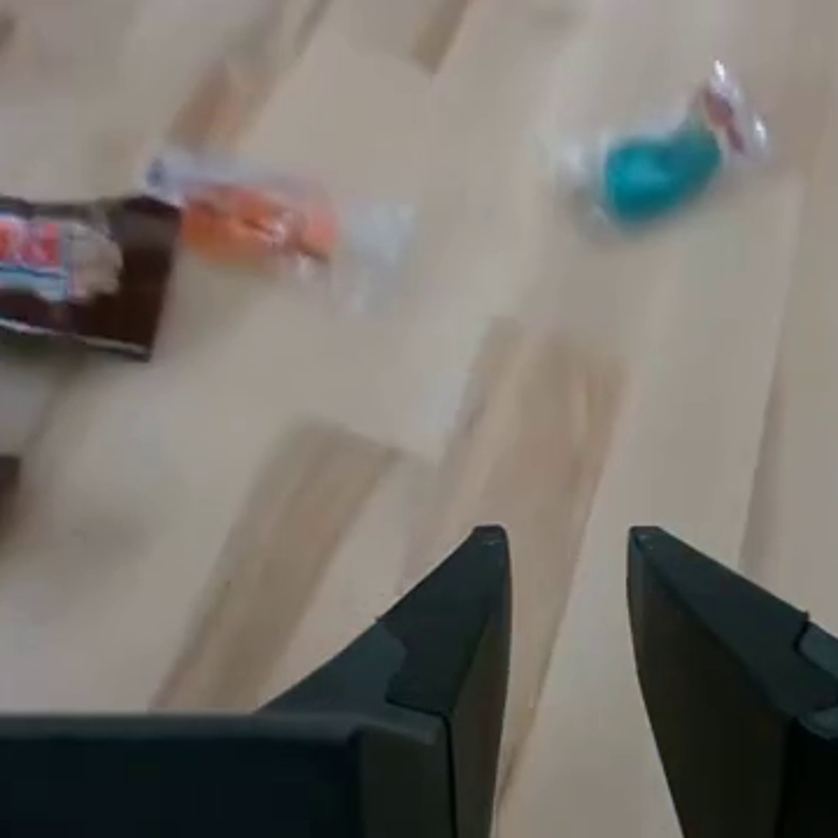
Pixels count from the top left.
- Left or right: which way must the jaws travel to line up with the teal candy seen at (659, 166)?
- Right.
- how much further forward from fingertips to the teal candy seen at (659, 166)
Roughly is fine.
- 6 in.
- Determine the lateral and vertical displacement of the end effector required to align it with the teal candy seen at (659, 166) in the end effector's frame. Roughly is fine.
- Right by 2 in, then up by 2 in.
